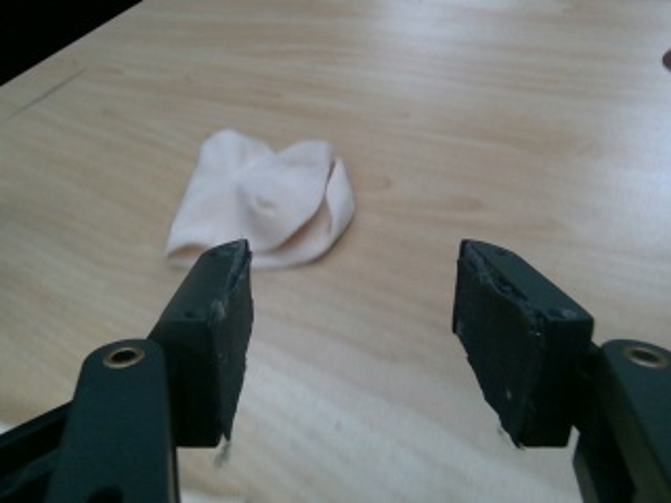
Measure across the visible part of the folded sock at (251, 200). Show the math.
Physical span ≈ 9.3 cm
Endpoints: (182, 198), (352, 203)
Span in the image = sqrt((352 - 182)^2 + (203 - 198)^2) = 170 px
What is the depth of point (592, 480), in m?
0.064
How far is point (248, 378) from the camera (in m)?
0.186
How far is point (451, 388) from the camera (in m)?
0.168
